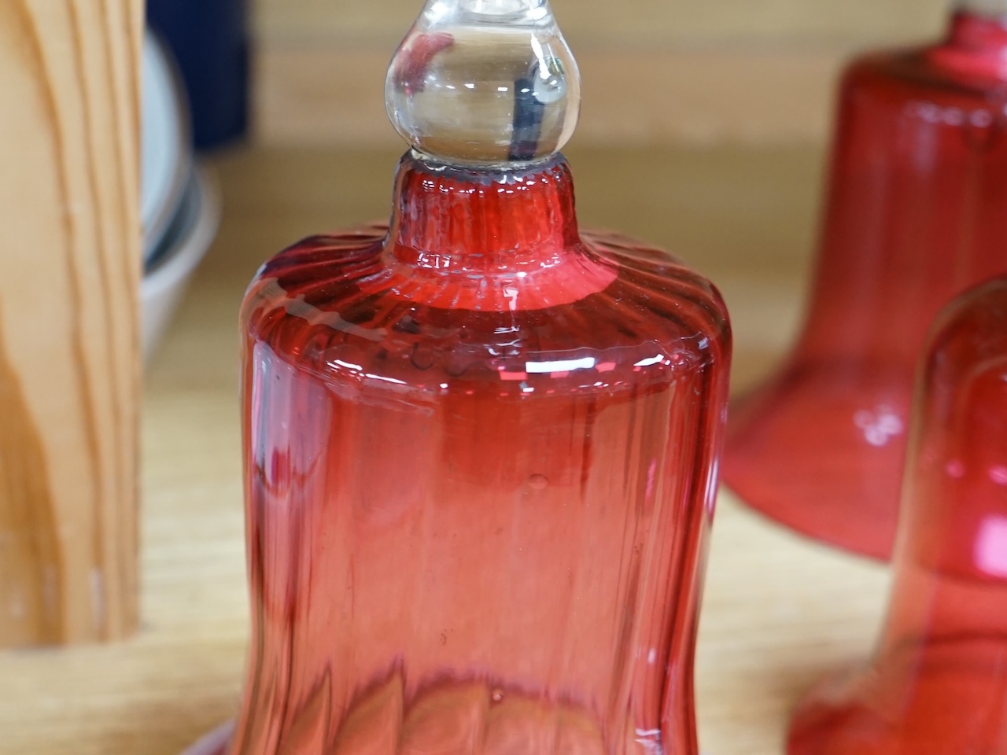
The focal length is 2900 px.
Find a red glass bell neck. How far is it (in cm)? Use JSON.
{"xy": [489, 239], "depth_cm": 47.5}
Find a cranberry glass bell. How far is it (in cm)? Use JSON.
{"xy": [475, 421], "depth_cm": 45.8}
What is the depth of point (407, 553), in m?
0.47
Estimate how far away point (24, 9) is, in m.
0.55
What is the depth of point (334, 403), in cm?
46.4
